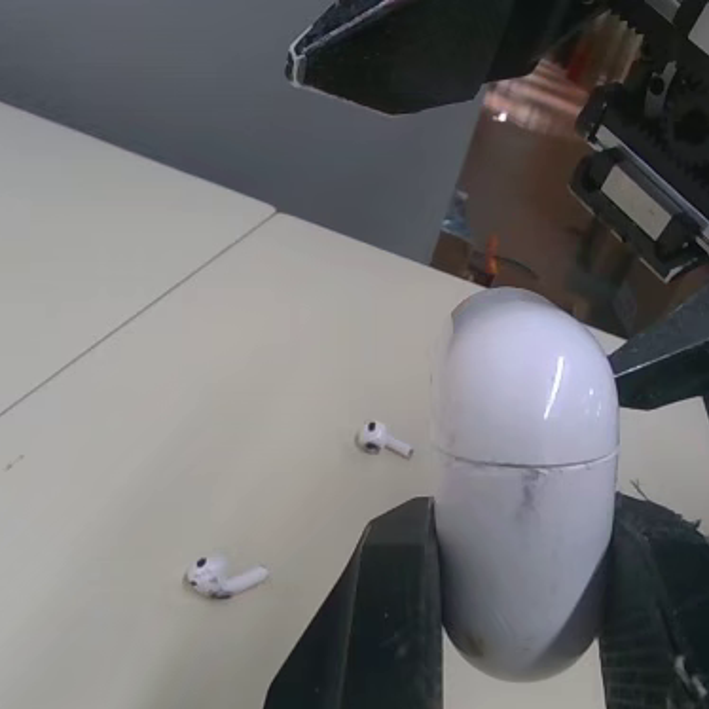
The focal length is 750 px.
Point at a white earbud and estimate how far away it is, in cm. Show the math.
Position in the image: (209, 579)
Edges: (188, 570), (254, 586)
Span in pixels = sqrt((254 - 188)^2 + (586 - 570)^2) = 68 px
Actual span ≈ 2.6 cm
Distance = focal length * actual span / span in pixels = 750 * 2.6 / 68 = 28.7 cm
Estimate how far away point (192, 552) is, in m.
0.298
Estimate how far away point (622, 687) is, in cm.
7.5
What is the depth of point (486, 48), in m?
0.131
